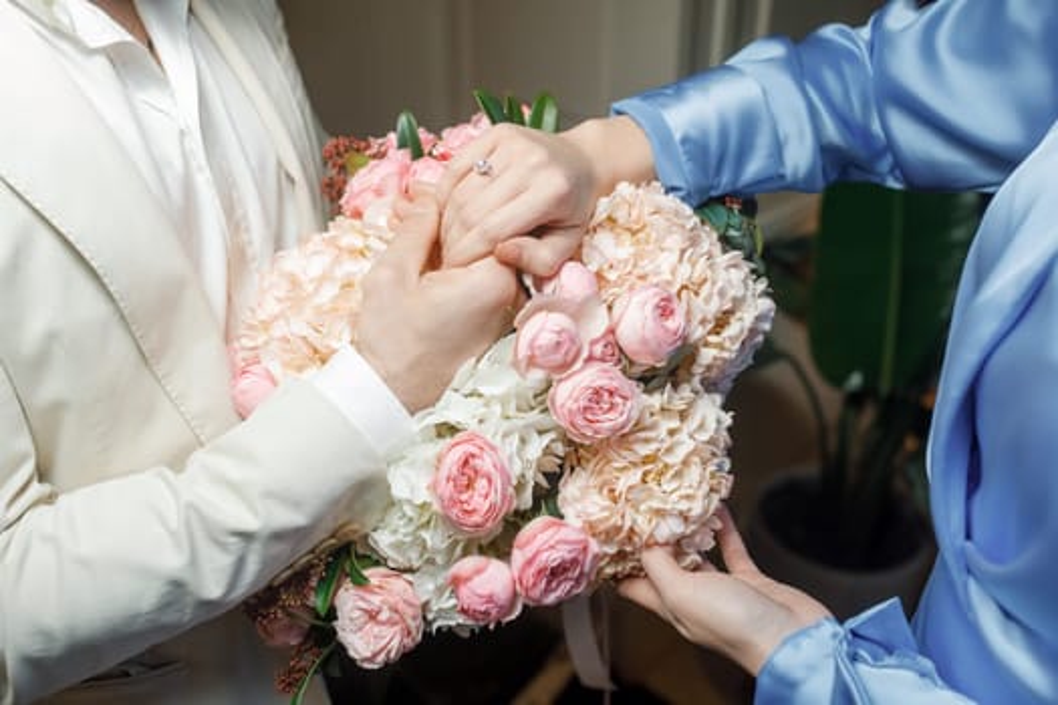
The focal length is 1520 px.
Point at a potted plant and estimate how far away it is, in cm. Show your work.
Position in the image: (877, 385)
Opposite edges: (837, 611), (889, 192)
Span in pixels = sqrt((889 - 837)^2 + (611 - 192)^2) = 422 px
Physical span: about 49.5 cm
Distance from the camera = focal length * physical span / span in pixels = 1520 * 49.5 / 422 = 178.3 cm
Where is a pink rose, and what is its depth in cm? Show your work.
Position in the image: (472, 484)
Opposite edges: (464, 432), (482, 534)
Span in pixels = sqrt((482 - 464)^2 + (534 - 432)^2) = 104 px
Physical span: about 6.9 cm
Distance from the camera = focal length * physical span / span in pixels = 1520 * 6.9 / 104 = 100.8 cm
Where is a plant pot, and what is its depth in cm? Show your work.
Position in the image: (829, 577)
Opposite edges: (748, 526), (923, 583)
Span in pixels = sqrt((923 - 748)^2 + (583 - 526)^2) = 184 px
Physical span: about 21.9 cm
Distance from the camera = focal length * physical span / span in pixels = 1520 * 21.9 / 184 = 180.9 cm
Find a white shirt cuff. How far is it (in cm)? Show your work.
Position in the image: (365, 401)
Opposite edges: (331, 357), (404, 444)
Span in pixels = sqrt((404 - 331)^2 + (444 - 357)^2) = 114 px
Physical span: about 7.7 cm
Distance from the camera = focal length * physical span / span in pixels = 1520 * 7.7 / 114 = 102.7 cm
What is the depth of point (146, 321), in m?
1.037
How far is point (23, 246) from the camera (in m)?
0.993
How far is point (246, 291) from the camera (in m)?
1.145
